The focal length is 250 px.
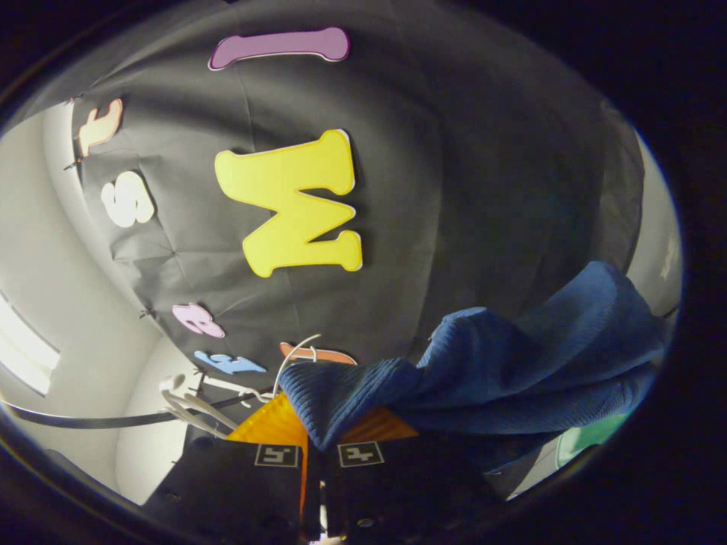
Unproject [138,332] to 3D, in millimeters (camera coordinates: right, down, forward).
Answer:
(-2037, 639, 1468)

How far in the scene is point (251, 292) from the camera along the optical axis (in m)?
0.64

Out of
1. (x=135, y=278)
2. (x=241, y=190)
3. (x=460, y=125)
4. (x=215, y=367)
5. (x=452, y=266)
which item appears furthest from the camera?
(x=215, y=367)

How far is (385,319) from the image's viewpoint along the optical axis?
0.65 m

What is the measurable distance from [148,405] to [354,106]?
8.296 feet

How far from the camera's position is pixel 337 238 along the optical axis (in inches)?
20.70

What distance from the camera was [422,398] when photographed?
0.11m

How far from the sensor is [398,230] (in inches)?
20.06

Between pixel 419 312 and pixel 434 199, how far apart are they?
0.33 m

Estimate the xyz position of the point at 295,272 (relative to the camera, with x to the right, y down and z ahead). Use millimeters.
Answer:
(-168, -1, 588)

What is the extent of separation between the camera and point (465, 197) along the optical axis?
45.4cm

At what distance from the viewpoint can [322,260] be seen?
56.0cm

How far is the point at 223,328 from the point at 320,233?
579mm

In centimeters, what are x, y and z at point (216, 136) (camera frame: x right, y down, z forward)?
(-30.1, -34.8, 38.4)

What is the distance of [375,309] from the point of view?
0.64 meters

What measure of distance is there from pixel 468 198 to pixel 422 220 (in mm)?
115

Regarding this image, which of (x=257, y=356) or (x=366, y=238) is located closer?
(x=366, y=238)

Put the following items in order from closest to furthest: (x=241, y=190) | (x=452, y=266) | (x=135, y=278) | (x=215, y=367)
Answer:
(x=241, y=190) → (x=452, y=266) → (x=135, y=278) → (x=215, y=367)

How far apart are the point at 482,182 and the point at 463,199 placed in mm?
62

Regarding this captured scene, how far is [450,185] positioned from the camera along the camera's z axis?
44.2 cm

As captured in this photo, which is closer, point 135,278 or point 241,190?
point 241,190

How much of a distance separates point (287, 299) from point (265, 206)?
0.977 ft

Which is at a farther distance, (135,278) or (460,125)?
(135,278)
